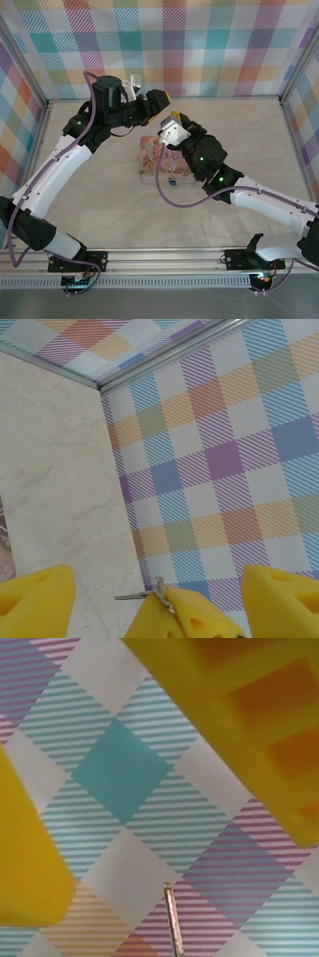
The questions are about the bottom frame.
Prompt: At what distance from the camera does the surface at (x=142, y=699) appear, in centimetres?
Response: 56.4 cm

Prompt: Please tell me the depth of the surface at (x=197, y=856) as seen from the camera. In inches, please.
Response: 22.0 in

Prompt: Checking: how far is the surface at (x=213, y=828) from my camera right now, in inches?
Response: 21.7 in

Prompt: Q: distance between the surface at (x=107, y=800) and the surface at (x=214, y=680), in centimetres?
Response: 53.0 cm

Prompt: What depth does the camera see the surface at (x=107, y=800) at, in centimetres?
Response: 58.1 cm

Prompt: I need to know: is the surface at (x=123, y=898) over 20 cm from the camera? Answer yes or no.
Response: yes

